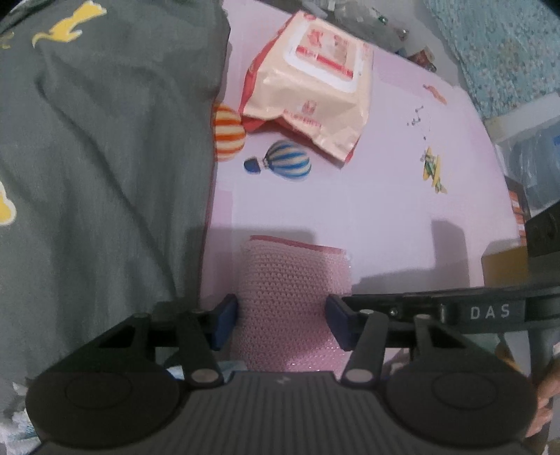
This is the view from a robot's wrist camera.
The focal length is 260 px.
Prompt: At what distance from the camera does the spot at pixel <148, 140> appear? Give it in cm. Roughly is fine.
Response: 14

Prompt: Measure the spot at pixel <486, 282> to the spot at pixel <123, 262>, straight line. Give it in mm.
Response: 398

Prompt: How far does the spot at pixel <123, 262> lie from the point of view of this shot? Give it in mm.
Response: 118

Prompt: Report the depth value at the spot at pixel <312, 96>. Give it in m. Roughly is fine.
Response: 0.19

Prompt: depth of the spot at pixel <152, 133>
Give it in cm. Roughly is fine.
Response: 14

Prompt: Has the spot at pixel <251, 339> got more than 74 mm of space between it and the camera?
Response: Yes

